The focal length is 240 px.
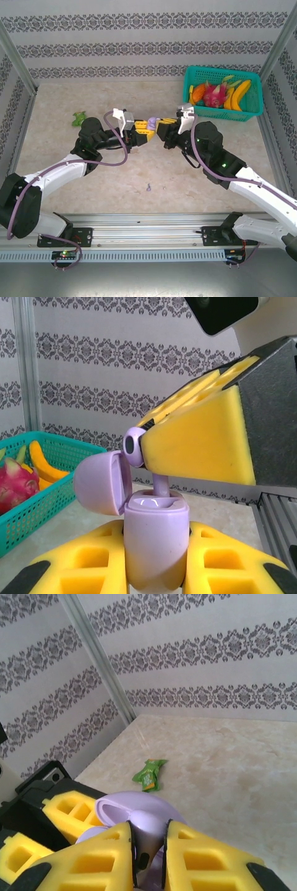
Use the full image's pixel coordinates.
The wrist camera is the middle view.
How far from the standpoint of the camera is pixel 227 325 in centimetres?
13.1

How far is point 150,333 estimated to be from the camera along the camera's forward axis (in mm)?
619

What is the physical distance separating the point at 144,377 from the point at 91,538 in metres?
0.623

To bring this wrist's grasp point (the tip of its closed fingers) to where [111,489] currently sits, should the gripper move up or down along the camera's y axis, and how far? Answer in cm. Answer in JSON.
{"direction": "up", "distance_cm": 2.2}

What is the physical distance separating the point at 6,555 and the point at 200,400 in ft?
1.579

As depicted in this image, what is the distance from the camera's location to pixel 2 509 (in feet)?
1.573

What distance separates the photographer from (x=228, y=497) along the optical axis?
0.727m

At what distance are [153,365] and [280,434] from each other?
597 millimetres

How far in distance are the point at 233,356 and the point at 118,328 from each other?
0.985 ft

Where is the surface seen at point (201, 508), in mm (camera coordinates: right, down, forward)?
(133, 159, 605)

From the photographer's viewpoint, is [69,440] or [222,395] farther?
[69,440]

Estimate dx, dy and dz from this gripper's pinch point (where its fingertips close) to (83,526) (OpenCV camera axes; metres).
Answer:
(-0.141, 0.136, 0.422)

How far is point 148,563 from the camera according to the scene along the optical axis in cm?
6.9

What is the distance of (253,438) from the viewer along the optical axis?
82mm

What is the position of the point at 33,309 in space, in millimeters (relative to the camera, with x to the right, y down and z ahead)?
(-312, -369, 665)

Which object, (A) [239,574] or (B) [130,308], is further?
(B) [130,308]

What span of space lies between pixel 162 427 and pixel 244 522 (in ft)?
1.838

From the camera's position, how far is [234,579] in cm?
6.0

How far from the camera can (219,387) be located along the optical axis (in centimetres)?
9.3

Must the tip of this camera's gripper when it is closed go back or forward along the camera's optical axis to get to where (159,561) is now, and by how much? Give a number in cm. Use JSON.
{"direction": "back", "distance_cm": 2.5}

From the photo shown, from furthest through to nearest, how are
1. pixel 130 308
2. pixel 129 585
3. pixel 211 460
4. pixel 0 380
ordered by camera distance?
pixel 0 380 → pixel 130 308 → pixel 211 460 → pixel 129 585

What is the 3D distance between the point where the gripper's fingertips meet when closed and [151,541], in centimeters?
2.7

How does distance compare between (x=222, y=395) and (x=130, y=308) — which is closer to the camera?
(x=222, y=395)

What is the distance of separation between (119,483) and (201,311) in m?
0.110

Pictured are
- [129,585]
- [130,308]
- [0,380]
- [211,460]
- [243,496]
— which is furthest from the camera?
[243,496]

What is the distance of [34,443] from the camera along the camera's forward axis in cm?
65.9

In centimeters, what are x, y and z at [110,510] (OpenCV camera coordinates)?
(-1.2, 2.1, 7.7)
